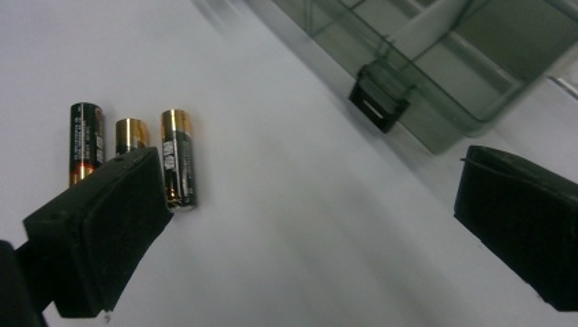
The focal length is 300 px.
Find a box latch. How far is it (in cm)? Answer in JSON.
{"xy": [378, 98], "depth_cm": 13.2}
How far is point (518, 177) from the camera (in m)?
0.068
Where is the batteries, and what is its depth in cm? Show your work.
Position in the image: (176, 157)
Edge pixels: (174, 109), (181, 207)
Size in the image = sqrt((181 - 174)^2 + (207 - 109)^2) = 98 px
Physical size ≈ 4.8 cm
Depth = focal length * physical size / size in the image = 300 * 4.8 / 98 = 14.7 cm
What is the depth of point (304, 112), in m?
0.153
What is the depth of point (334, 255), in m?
0.130
